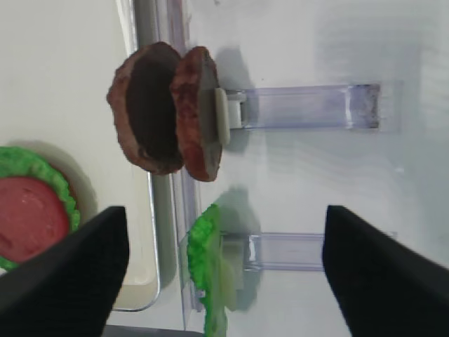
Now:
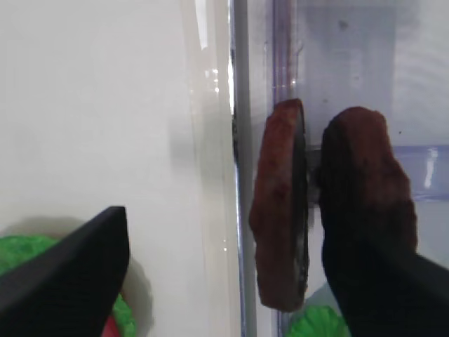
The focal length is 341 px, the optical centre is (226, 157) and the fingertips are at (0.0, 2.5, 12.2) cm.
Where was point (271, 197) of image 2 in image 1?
[117, 83]
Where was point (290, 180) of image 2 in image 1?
[129, 74]
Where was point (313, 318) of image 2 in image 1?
[208, 214]
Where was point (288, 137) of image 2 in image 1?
[137, 54]
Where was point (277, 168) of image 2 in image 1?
[124, 69]
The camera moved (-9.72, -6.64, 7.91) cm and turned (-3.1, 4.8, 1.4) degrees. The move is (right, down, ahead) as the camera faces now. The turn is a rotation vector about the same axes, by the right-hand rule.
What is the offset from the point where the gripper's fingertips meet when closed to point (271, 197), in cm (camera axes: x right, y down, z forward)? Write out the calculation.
In image 1: (117, 83)
Lens distortion: small
With the camera's turn undone = (117, 83) rotated by (3.1, -4.8, -1.4) degrees = (81, 64)
Parallax in x = 81 - 271 = -190 px
Pixels from centre = 81 - 226 = -145 px
Depth = (focal length * move right - pixels from centre * move ahead) / parallax = (341 * (-9.72) - (-145) * 7.91) / (-190) = (-3314.52 - (-1146.95)) / (-190) = -2167.57 / (-190) = 11.4 cm
Right of the camera = (x - centre x) * depth / focal length = (271 - 226) * 11.4 / 341 = 1.5 cm
Down from the camera = (y - centre y) * depth / focal length = (197 - 157) * 11.4 / 341 = 1.3 cm
From the fingertips = (right, down, depth) - fingertips = (1.5, 1.3, 11.4) - (0.0, 2.5, 12.2) = (1.5, -1.2, -0.8) cm
Is that point where the fingertips would close? maybe
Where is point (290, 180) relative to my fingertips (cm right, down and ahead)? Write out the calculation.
In image 1: (129, 74)
Lens distortion: small
With the camera's turn undone = (129, 74) rotated by (3.1, -4.8, -1.4) degrees = (93, 54)
Parallax in x = 93 - 290 = -197 px
Pixels from centre = 93 - 226 = -133 px
Depth = (focal length * move right - pixels from centre * move ahead) / parallax = (341 * (-9.72) - (-133) * 7.91) / (-197) = (-3314.52 - (-1052.03)) / (-197) = -2262.49 / (-197) = 11.5 cm
Right of the camera = (x - centre x) * depth / focal length = (290 - 226) * 11.5 / 341 = 2.2 cm
Down from the camera = (y - centre y) * depth / focal length = (180 - 157) * 11.5 / 341 = 0.8 cm
From the fingertips = (right, down, depth) - fingertips = (2.2, 0.8, 11.5) - (0.0, 2.5, 12.2) = (2.2, -1.7, -0.7) cm
Is that point where the fingertips would close? no
